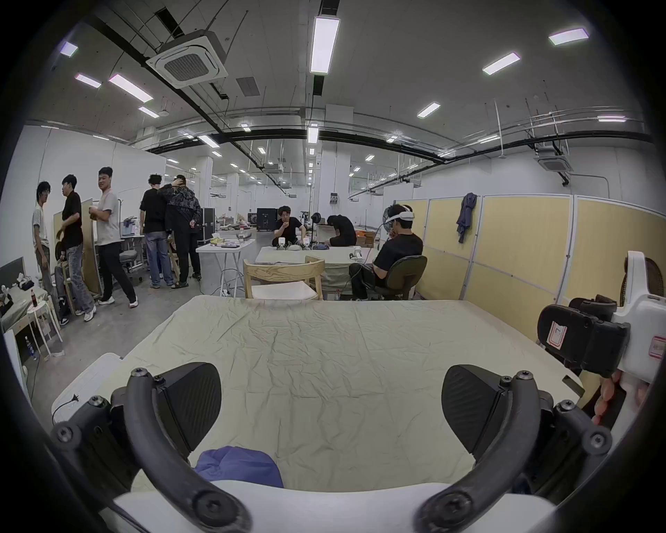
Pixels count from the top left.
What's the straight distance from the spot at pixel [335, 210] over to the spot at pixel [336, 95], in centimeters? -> My estimate is 413.0 cm.
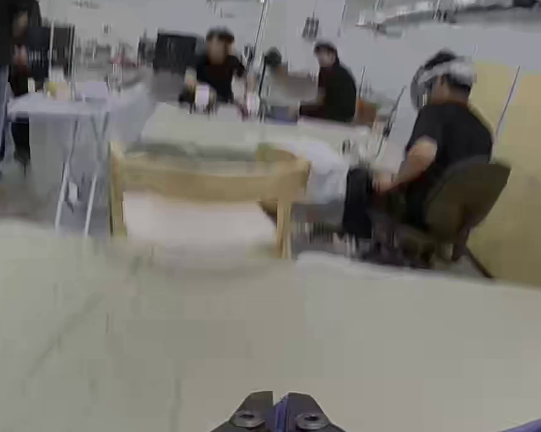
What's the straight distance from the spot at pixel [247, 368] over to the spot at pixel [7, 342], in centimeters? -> My estimate is 42.5 cm.
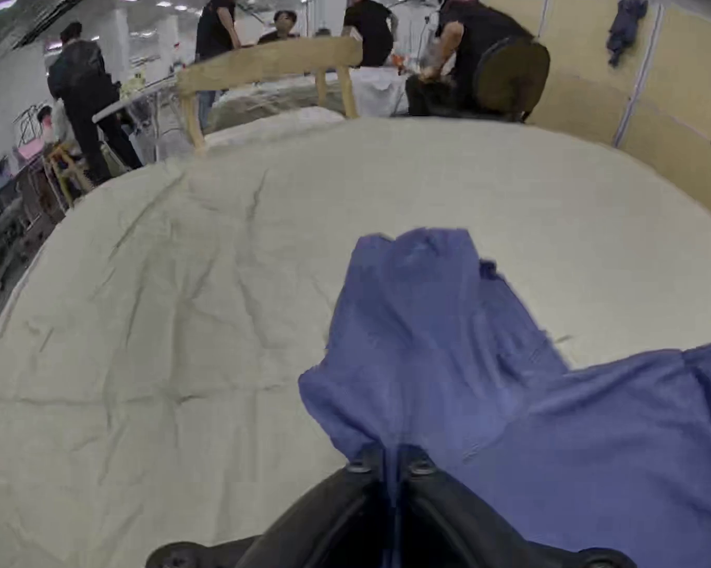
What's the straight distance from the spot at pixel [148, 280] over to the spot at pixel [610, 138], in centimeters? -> My estimate is 208.1 cm.
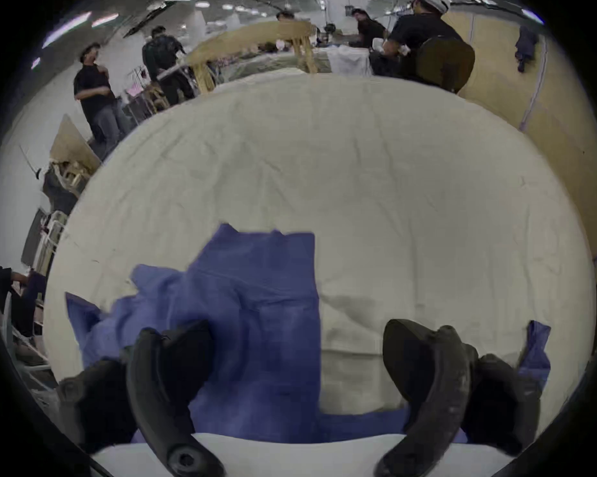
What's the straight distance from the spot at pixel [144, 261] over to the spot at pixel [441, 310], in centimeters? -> My estimate is 29.2 cm.
